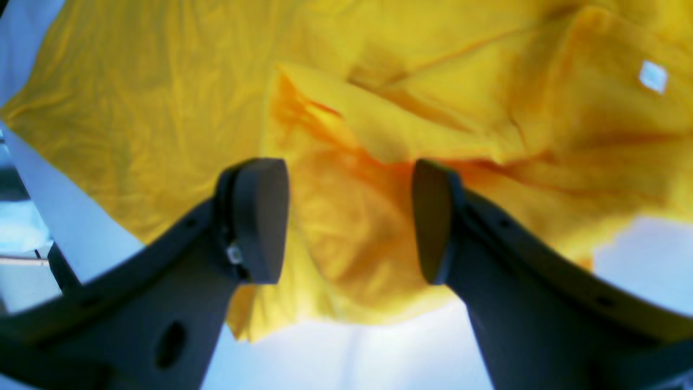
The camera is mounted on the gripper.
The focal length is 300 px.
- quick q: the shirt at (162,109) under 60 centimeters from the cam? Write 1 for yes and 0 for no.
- 1
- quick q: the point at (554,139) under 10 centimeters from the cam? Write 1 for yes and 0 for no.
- 0
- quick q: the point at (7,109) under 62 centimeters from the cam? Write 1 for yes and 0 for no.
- 1
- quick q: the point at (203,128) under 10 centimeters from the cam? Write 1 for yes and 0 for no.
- 0
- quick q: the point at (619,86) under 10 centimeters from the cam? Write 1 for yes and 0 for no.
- 0
